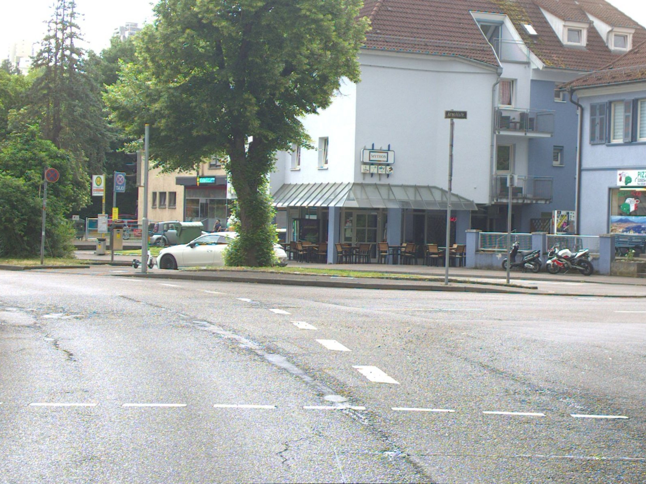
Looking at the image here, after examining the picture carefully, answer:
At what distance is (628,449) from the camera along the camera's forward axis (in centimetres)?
953

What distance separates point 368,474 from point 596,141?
48192mm

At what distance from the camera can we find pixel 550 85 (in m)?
61.0

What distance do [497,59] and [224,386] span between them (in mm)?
47737

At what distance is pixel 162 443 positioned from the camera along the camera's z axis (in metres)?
9.19

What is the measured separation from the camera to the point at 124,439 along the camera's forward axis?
926cm

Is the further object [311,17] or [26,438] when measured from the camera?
[311,17]

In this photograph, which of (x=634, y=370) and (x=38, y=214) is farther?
(x=38, y=214)

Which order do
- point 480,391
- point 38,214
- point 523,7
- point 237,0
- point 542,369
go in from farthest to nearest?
point 523,7 → point 38,214 → point 237,0 → point 542,369 → point 480,391

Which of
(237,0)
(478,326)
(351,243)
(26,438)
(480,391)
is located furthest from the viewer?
(351,243)

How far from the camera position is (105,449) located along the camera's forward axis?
887 centimetres

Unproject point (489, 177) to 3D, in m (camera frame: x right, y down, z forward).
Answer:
(7.06, -2.74, 58.67)

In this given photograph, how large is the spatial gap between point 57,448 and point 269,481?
1711 mm

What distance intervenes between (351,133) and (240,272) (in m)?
22.1

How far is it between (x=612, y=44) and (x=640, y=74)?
11.3 m

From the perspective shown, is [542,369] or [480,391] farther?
[542,369]

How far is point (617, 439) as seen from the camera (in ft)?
32.5

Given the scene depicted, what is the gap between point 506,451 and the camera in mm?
9132

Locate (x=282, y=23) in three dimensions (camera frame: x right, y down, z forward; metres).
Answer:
(-1.02, -5.44, 34.66)

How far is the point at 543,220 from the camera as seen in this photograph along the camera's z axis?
200 ft

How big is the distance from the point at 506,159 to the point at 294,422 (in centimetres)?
4949

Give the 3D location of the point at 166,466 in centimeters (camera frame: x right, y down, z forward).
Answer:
(-95, 135, 838)

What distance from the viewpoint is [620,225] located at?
5347 cm
